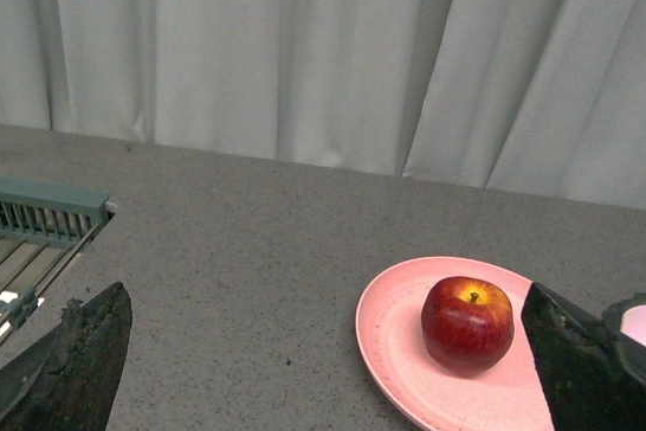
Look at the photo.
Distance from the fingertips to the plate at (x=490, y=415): 36.8 cm.
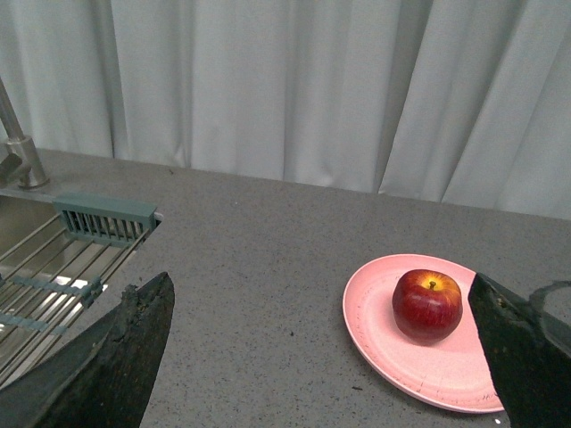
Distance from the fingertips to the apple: 32.9 cm.
